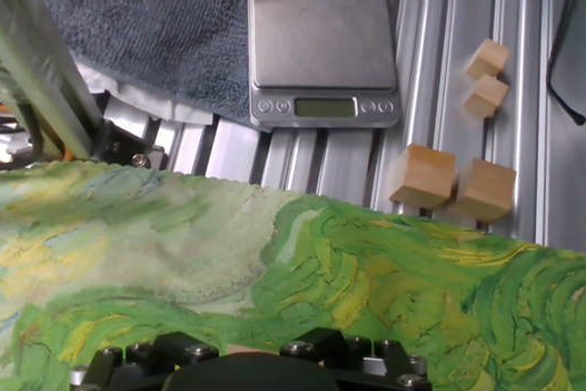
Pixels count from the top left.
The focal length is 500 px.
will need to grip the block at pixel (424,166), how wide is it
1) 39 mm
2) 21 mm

1

